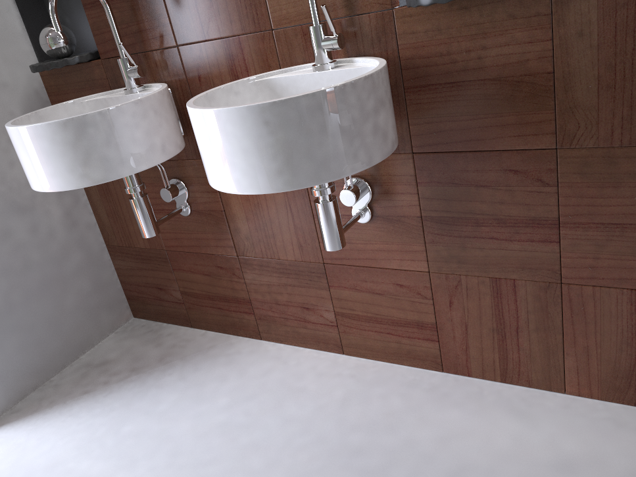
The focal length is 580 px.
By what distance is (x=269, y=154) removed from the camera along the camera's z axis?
1049 millimetres

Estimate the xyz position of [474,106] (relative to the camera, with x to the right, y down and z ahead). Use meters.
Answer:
(0.33, -0.28, 1.23)

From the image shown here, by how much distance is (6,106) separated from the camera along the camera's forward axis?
1824 mm

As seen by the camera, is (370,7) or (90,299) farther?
(90,299)

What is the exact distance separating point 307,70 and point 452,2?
13.9 inches

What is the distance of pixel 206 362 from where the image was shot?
6.21ft

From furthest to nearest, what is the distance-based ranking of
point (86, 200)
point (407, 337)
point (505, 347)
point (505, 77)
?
point (86, 200), point (407, 337), point (505, 347), point (505, 77)

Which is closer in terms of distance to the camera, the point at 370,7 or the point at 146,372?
the point at 370,7

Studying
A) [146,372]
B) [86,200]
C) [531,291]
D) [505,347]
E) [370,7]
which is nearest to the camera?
[370,7]

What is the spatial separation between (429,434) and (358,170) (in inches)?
27.9

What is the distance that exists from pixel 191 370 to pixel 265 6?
112cm

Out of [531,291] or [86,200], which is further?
[86,200]

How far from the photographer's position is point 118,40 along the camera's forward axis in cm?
159

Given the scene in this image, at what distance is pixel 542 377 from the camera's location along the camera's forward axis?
57.1 inches

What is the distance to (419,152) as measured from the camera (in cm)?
135

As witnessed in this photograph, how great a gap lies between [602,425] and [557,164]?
0.61 m

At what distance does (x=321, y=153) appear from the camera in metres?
1.05

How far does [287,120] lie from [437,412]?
865 mm

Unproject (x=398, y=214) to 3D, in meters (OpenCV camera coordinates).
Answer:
(0.20, -0.06, 1.45)

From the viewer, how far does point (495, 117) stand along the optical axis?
122 centimetres

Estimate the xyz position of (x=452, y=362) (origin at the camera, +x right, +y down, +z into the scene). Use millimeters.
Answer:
(365, 334, 1572)

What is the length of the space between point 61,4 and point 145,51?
0.46 meters

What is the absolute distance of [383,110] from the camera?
3.66 ft
